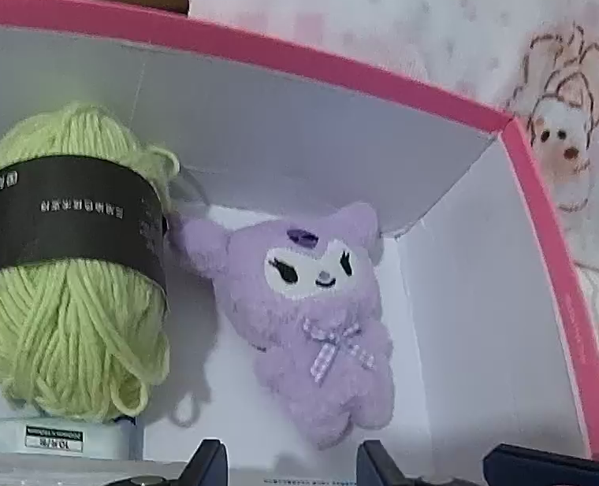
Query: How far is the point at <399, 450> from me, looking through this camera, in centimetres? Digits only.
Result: 26.3
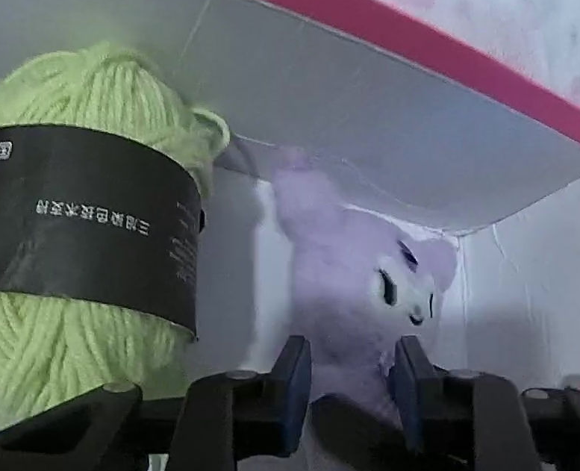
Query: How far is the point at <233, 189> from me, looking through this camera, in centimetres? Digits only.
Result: 22.5
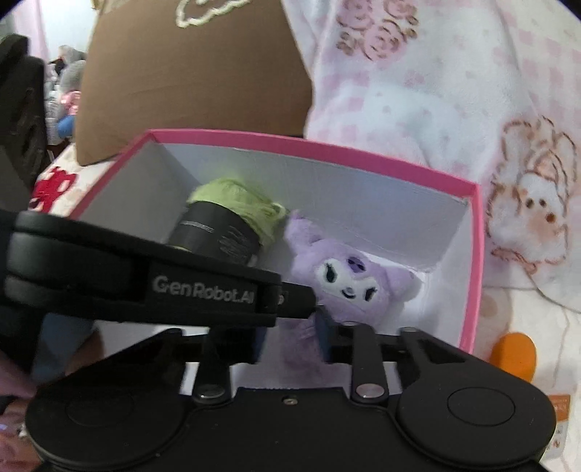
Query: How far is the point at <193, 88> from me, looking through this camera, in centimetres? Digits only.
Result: 29.5
